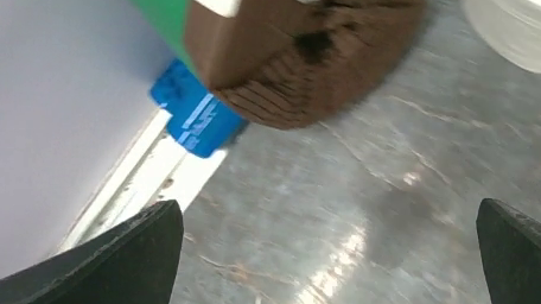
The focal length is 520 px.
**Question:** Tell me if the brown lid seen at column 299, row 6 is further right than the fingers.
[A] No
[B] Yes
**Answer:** [A] No

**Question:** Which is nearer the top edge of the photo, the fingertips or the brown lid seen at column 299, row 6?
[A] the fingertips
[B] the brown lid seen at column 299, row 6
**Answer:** [B] the brown lid seen at column 299, row 6

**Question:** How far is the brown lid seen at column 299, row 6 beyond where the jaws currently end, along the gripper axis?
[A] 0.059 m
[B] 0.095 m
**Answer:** [B] 0.095 m

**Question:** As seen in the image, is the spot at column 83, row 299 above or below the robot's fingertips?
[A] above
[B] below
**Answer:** [B] below

